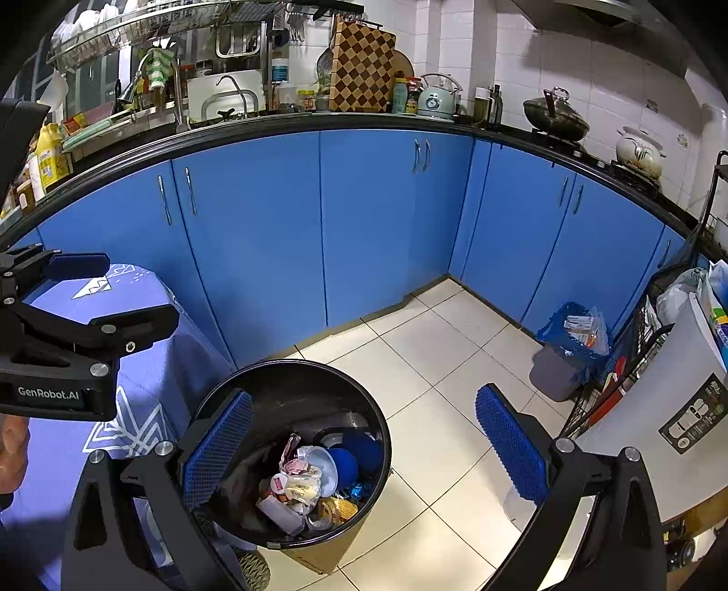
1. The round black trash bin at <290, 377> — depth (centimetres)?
Close to 32.7 cm.
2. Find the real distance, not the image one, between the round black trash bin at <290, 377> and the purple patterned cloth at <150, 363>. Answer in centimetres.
Estimated: 16.9 cm.
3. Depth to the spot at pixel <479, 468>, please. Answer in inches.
Looks like 26.3 in.
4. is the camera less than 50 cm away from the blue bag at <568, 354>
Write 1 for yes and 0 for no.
0
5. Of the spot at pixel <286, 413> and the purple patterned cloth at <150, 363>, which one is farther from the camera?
It would be the spot at pixel <286, 413>.
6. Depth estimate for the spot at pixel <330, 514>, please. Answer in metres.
It's about 0.344 m away.
